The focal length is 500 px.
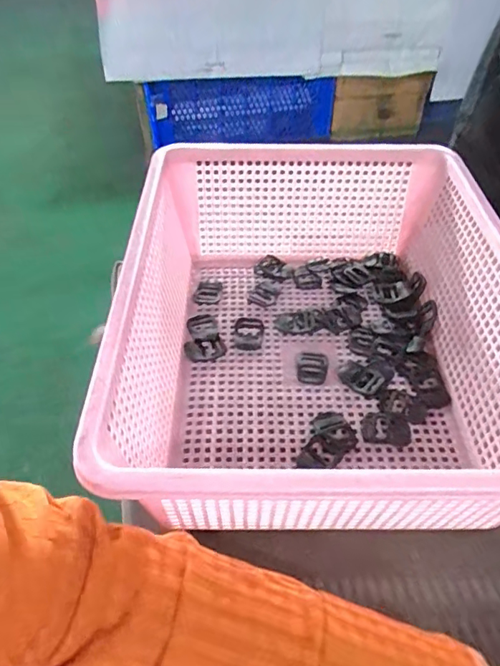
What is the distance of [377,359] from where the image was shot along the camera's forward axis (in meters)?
0.482

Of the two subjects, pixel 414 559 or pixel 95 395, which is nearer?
pixel 95 395

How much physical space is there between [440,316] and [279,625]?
0.343 m

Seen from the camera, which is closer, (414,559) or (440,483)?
(440,483)

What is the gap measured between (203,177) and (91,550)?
41.5cm

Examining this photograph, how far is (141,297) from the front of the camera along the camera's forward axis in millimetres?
387

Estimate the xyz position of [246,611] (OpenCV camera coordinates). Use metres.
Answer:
(-0.002, 0.136, 0.244)

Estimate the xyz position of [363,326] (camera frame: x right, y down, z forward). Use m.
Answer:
(0.116, -0.007, 0.514)

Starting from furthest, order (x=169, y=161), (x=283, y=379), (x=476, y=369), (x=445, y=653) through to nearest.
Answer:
(x=169, y=161) → (x=283, y=379) → (x=476, y=369) → (x=445, y=653)

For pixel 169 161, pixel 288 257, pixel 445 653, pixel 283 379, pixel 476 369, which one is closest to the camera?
pixel 445 653

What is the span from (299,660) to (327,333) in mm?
319

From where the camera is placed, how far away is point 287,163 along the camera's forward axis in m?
0.548

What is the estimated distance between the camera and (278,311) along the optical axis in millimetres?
536

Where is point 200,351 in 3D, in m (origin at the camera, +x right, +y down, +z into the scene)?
(-0.048, 0.018, 0.489)

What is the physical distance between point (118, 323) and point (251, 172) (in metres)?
0.290

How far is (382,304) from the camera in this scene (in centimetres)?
53.6

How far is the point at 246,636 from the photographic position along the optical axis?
23.8cm

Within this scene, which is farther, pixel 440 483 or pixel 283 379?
pixel 283 379

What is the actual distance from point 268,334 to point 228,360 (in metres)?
0.055

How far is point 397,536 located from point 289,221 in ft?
1.169

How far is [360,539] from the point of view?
358 mm

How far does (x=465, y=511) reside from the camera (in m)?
0.348

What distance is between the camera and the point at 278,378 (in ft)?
1.537
